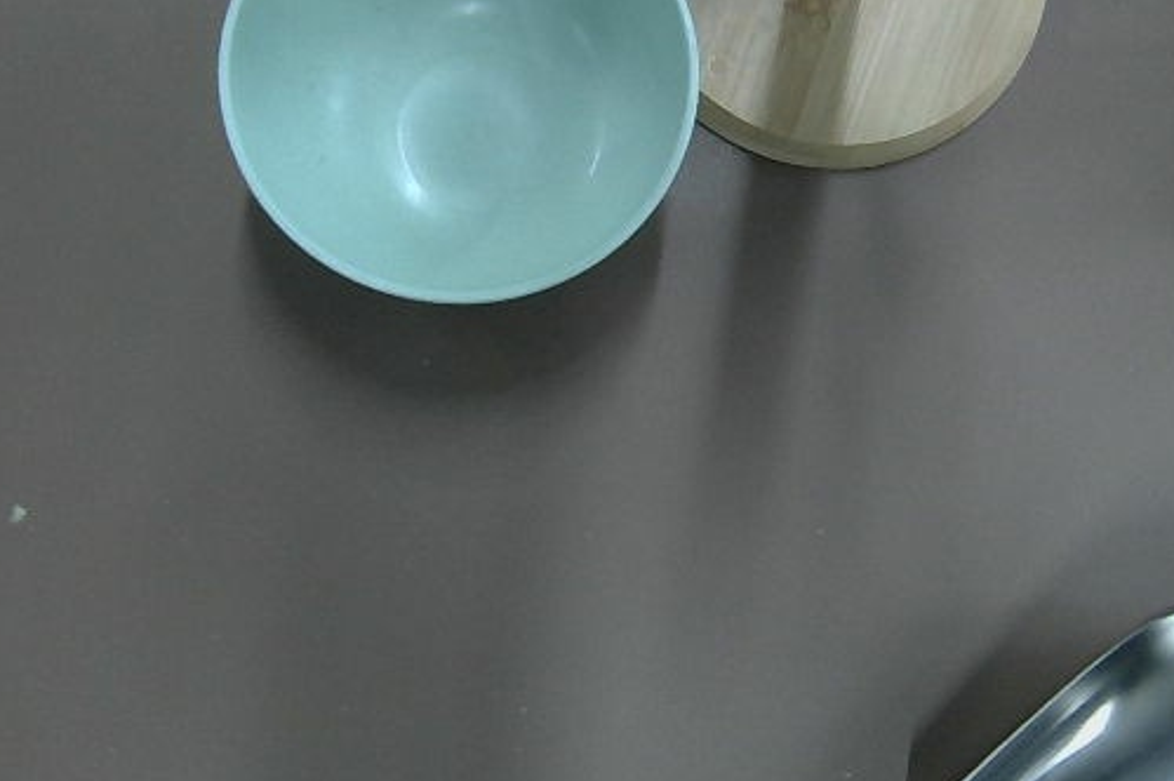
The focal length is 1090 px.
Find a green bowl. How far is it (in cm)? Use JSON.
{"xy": [455, 64], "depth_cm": 35.7}
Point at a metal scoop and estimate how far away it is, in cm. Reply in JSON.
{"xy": [1172, 772], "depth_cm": 33.4}
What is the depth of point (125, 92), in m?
0.360
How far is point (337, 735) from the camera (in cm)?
34.2
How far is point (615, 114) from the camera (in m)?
0.346
